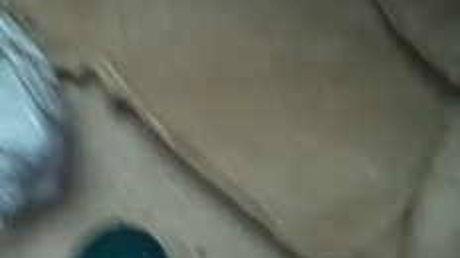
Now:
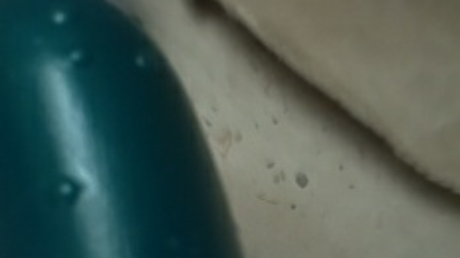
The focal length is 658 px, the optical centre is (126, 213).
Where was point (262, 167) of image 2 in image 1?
[169, 240]
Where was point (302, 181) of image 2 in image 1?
[200, 252]
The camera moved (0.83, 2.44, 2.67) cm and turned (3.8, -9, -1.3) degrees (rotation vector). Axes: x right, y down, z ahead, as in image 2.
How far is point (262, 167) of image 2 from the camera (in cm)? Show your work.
In image 1: (169, 240)
Lens distortion: small
With the camera's turn undone = (169, 240) rotated by (-3.8, 9, 1.3) degrees = (274, 287)
Parallax in y = 287 - 167 = 120 px
Pixels from centre = 287 - 213 = 74 px
Depth = (focal length * move down - pixels from centre * move ahead) / parallax = (658 * 2.44 - 74 * 2.67) / 120 = (1605.52 - 197.58) / 120 = 1407.94 / 120 = 11.7 cm
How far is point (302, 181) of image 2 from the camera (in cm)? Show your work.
In image 1: (200, 252)
Lens distortion: small
With the camera's turn undone = (200, 252) rotated by (-3.8, 9, 1.3) degrees = (307, 301)
Parallax in y = 301 - 181 = 120 px
Pixels from centre = 301 - 213 = 88 px
Depth = (focal length * move down - pixels from centre * move ahead) / parallax = (658 * 2.44 - 88 * 2.67) / 120 = (1605.52 - 234.96) / 120 = 1370.56 / 120 = 11.4 cm
